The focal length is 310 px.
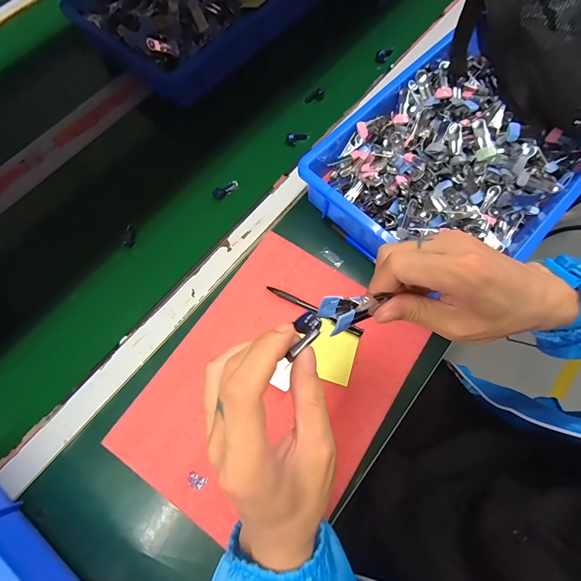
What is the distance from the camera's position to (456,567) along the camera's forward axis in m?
0.263

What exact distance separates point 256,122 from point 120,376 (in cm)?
63.9

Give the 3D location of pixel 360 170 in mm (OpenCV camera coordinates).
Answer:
(100, -170, 447)

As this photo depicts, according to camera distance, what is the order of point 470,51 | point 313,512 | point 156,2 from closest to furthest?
point 313,512, point 156,2, point 470,51

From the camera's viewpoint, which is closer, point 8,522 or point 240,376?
point 240,376

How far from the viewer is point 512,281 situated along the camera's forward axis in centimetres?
19.8

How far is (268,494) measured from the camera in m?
0.159

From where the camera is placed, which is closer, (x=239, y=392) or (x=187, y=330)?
(x=239, y=392)

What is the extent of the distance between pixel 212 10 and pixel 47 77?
53.2cm

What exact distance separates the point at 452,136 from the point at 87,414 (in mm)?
596

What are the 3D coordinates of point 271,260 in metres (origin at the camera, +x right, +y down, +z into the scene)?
(-0.027, -0.043, 0.453)

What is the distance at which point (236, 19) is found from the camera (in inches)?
19.96

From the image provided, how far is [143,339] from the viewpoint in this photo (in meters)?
0.424

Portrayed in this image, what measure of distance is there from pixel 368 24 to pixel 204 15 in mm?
351

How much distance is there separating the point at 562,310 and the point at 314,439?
193mm

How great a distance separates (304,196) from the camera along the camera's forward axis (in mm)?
485

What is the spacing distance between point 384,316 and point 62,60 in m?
0.983

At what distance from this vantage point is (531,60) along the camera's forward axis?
40.5 cm

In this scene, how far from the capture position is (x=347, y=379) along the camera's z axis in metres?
0.401

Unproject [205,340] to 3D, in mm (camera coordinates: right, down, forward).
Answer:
(-112, 66, 413)

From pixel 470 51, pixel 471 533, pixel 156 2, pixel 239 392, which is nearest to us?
pixel 239 392

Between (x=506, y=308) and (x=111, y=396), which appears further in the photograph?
(x=111, y=396)

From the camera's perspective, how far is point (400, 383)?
40.2cm
